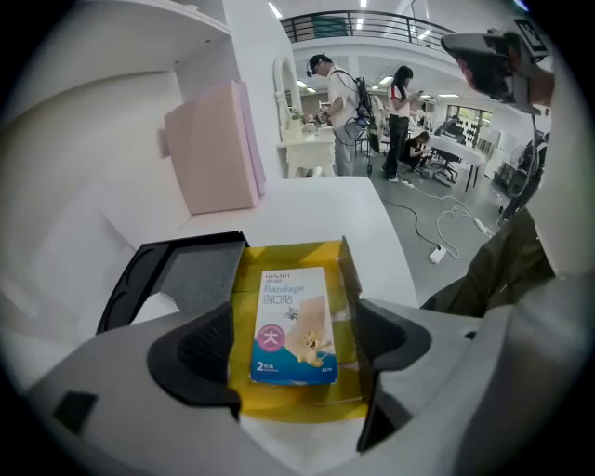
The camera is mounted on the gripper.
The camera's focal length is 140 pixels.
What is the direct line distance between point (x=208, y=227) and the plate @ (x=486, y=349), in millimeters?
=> not in frame
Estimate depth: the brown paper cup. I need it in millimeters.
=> not in this picture
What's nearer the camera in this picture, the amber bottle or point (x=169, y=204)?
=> amber bottle not found
